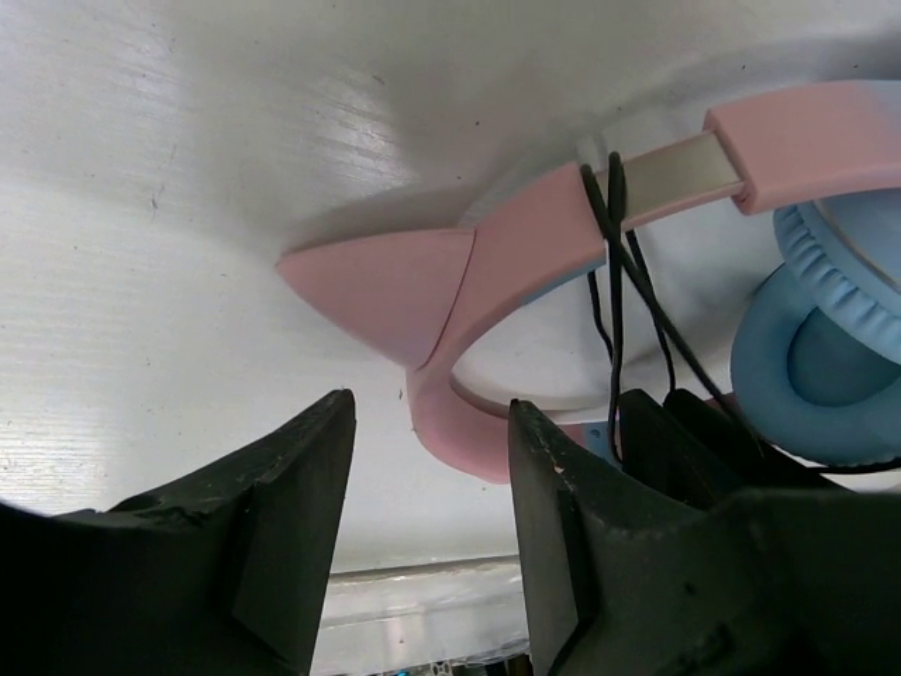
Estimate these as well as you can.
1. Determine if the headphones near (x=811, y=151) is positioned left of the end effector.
no
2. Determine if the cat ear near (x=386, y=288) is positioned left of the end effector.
yes
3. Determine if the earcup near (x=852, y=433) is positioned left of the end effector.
no
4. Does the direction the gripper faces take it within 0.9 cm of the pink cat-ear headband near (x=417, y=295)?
no
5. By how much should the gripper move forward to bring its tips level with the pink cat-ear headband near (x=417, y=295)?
0.023 m
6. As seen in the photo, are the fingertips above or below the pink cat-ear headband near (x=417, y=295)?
below
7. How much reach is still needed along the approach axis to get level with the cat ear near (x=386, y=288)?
0.024 m
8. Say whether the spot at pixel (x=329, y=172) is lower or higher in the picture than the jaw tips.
higher
